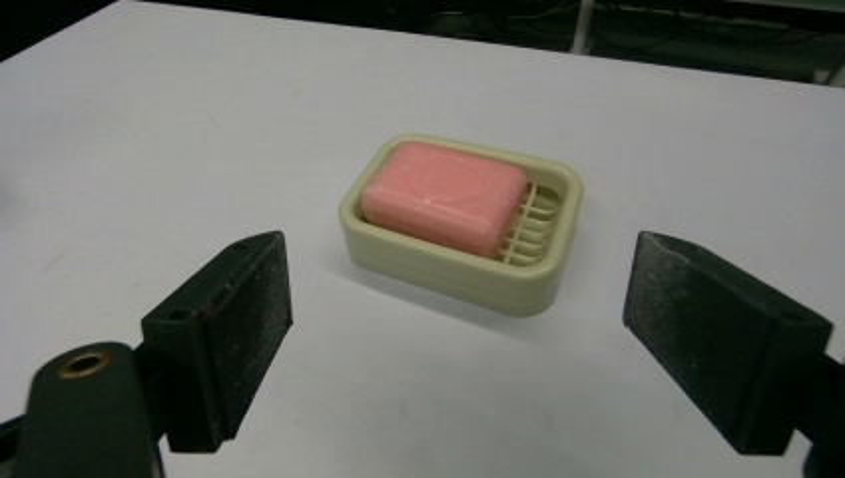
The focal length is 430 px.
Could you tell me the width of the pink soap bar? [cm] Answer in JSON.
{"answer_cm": 7.5}
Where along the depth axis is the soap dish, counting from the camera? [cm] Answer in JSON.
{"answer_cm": 20.5}
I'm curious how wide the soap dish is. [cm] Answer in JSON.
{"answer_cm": 12.0}
